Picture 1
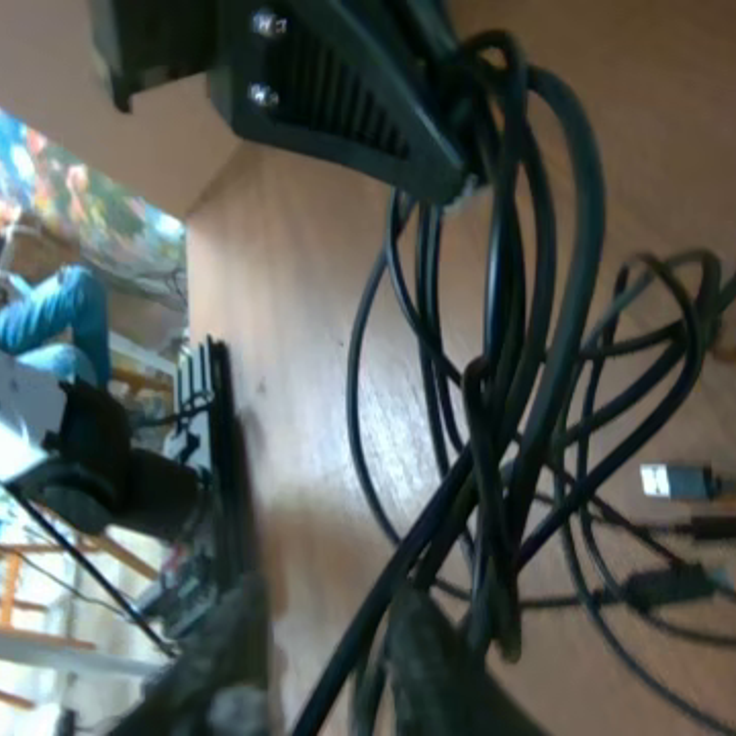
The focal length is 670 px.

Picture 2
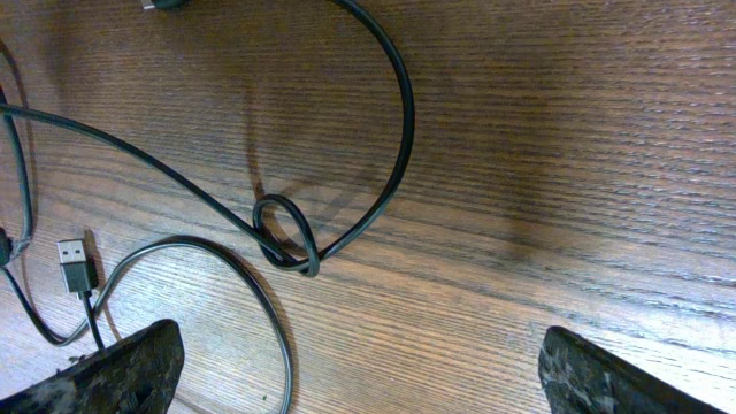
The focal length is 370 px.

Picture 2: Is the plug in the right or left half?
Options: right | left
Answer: left
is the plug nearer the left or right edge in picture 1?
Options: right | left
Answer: right
